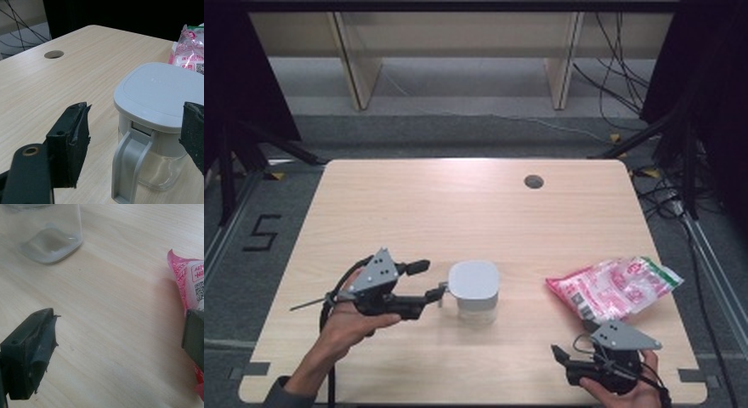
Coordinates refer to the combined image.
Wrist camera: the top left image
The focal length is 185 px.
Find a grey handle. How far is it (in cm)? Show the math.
Position in the image: (127, 164)
Edges: (113, 160), (139, 168)
Span in pixels = sqrt((139 - 113)^2 + (168 - 160)^2) = 27 px
Real span ≈ 2.1 cm
Depth = focal length * real span / span in pixels = 185 * 2.1 / 27 = 14.4 cm
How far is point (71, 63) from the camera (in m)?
0.440
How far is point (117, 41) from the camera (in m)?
0.543
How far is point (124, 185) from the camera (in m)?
0.154
